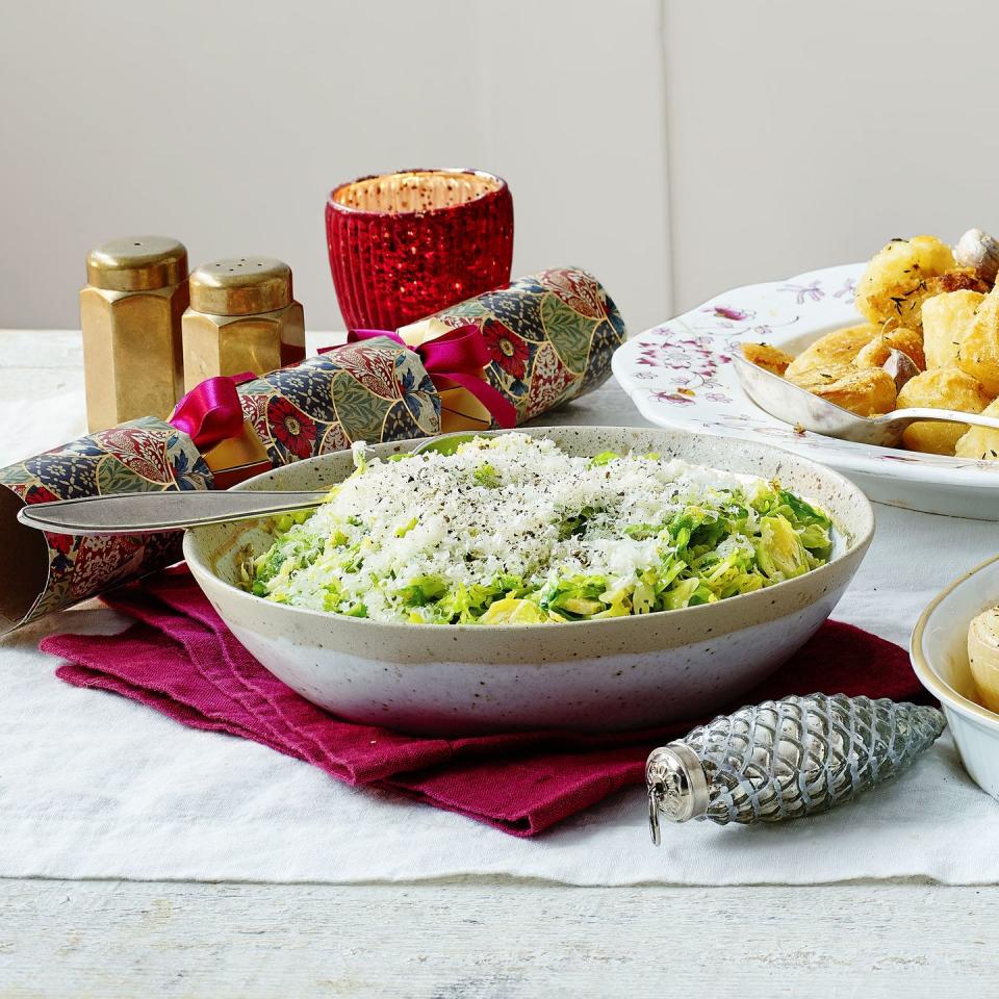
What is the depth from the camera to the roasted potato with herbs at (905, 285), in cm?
129.3
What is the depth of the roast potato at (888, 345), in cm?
126.1
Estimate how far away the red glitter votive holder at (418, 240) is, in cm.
136.0
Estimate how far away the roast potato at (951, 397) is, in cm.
120.5
